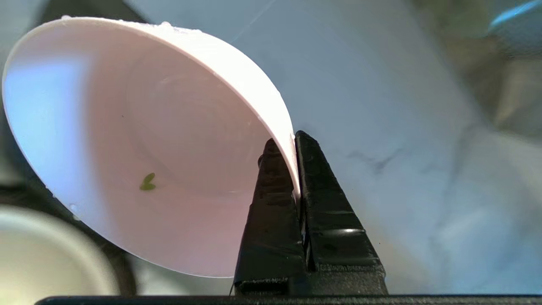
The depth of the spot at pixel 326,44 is 43.2 centimetres.
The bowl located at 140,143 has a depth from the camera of 17.1 centimetres.
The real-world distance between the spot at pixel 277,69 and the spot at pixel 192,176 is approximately 31.1 centimetres.
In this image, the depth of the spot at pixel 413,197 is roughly 51.1 centimetres.
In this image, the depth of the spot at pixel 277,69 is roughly 44.4 centimetres.
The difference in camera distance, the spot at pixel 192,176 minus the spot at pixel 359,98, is -27.8 centimetres.
